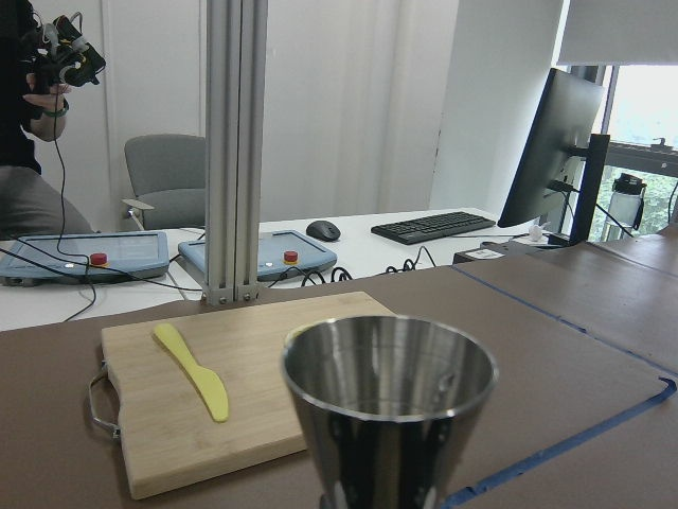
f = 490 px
**Question:** whats closer to the camera point x=22, y=204 or point x=293, y=479
Answer in a sentence.
**Answer:** Point x=293, y=479 sits closer.

**Question:** whats closer to the camera point x=586, y=188 or point x=396, y=65
Answer in a sentence.
**Answer:** Point x=586, y=188 sits closer.

**Question:** whats closer to the camera point x=586, y=145 or point x=436, y=164
Answer in a sentence.
**Answer:** Point x=586, y=145 sits closer.

